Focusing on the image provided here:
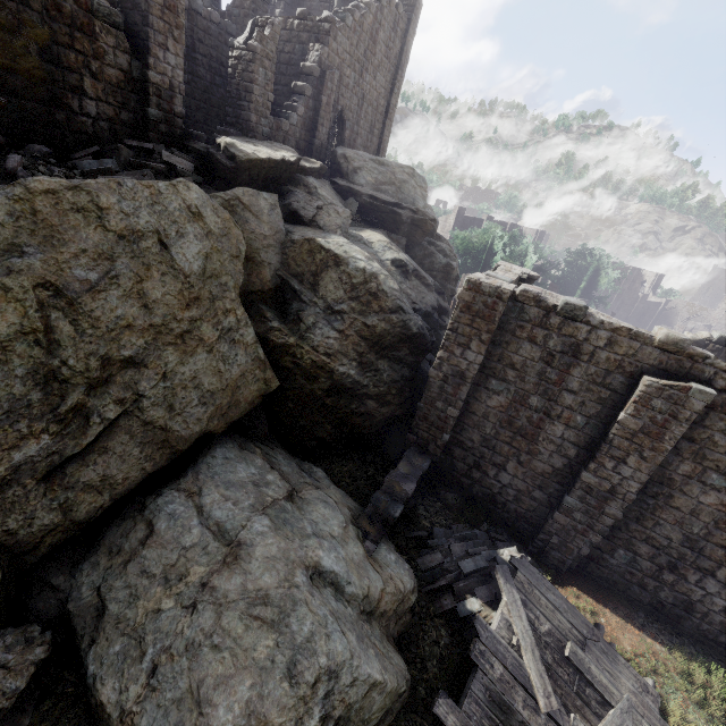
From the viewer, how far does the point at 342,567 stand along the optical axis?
754cm

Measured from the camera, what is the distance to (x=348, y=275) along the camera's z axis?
11.7 meters

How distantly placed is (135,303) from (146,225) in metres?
1.79

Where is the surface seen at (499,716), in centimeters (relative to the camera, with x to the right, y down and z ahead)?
(257, 665, 683)

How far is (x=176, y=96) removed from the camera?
1204cm

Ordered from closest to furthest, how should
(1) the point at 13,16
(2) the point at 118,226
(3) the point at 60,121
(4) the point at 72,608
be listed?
(4) the point at 72,608 < (2) the point at 118,226 < (1) the point at 13,16 < (3) the point at 60,121

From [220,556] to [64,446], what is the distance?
11.7 feet

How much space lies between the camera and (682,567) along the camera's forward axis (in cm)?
1008

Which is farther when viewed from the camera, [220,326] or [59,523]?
[220,326]

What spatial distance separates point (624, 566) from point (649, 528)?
5.15 feet

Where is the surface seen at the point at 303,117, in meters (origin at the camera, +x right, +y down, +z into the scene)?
(-3.04, -12.54, 18.53)

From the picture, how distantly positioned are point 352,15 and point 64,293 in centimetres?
2153

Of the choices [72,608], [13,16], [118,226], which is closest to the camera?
[72,608]

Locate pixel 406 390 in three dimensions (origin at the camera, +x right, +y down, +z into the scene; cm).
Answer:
(155, 99, 1290)

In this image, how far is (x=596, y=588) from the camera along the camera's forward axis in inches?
437

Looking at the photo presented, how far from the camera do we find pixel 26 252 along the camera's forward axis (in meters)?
6.52

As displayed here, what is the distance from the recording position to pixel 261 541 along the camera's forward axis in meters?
7.24

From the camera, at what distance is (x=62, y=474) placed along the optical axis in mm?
6785

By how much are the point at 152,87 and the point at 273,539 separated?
13.6m

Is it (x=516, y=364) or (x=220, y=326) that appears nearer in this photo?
(x=220, y=326)

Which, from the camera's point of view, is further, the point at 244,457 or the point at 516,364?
the point at 516,364

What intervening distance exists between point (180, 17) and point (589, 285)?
54.6 meters

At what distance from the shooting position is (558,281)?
52344mm
